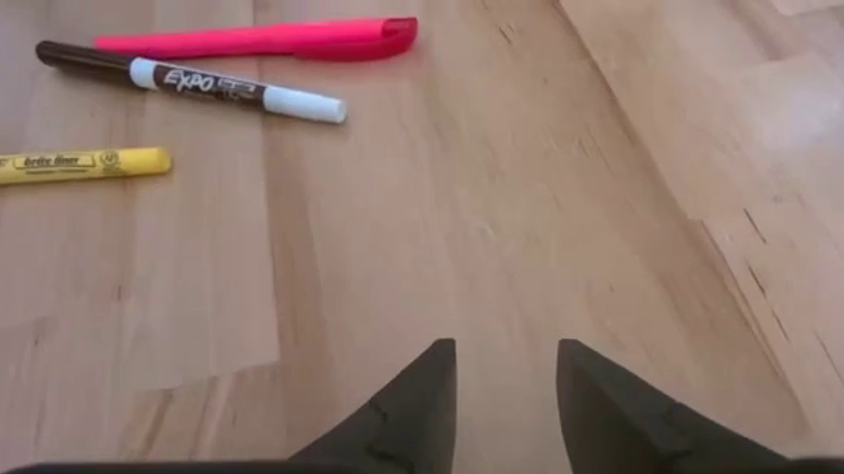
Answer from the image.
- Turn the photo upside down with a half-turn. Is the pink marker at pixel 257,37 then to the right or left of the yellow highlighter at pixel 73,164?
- left
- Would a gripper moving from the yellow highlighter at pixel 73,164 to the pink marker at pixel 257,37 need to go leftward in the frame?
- no
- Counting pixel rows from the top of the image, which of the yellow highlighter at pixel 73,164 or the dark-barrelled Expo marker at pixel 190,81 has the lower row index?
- the dark-barrelled Expo marker
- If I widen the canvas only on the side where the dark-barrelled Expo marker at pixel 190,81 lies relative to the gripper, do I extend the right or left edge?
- left
